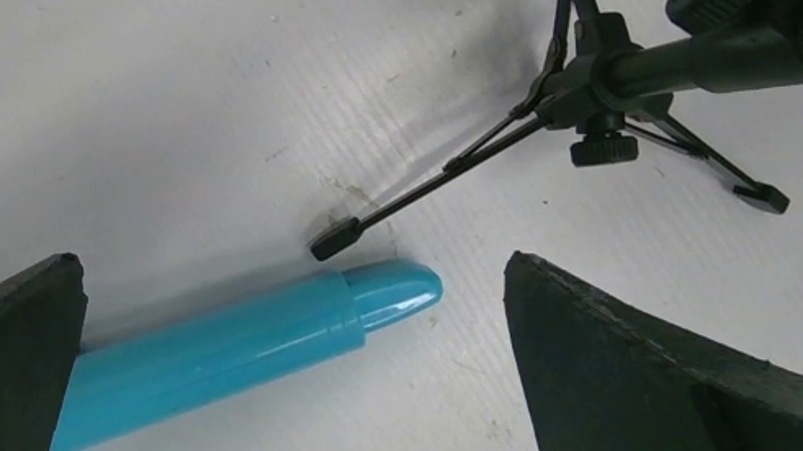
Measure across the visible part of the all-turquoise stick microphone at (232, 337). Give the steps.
Actual size ≈ 3.3 cm
Endpoints: (221, 307), (250, 387)
Apparent size = √((250 - 221)² + (387 - 307)²) = 85 px
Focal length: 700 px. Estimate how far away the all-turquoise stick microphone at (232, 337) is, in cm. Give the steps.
Distance from the camera = focal length · actual size / apparent size = 700 · 3.3 / 85 = 27.2 cm
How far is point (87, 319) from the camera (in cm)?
29.0
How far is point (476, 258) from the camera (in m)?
0.29
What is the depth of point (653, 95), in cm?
20.7
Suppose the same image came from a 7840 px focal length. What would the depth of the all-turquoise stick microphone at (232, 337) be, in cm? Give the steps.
Distance from the camera = focal length · actual size / apparent size = 7840 · 3.3 / 85 = 304.4 cm
